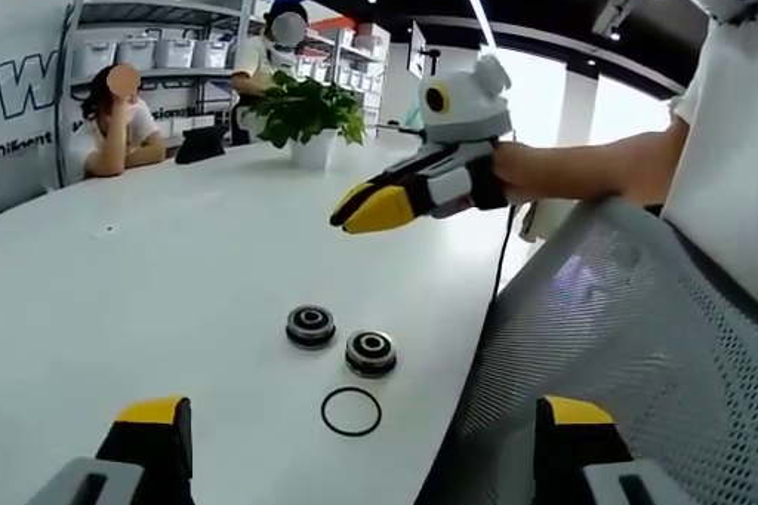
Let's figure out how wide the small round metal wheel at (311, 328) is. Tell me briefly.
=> Looks like 41 millimetres.
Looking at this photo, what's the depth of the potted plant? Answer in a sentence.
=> I'd estimate 823 millimetres.
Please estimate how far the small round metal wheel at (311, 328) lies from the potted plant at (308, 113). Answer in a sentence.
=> That's roughly 754 millimetres.
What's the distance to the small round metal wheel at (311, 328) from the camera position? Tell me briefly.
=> 260 millimetres, roughly.
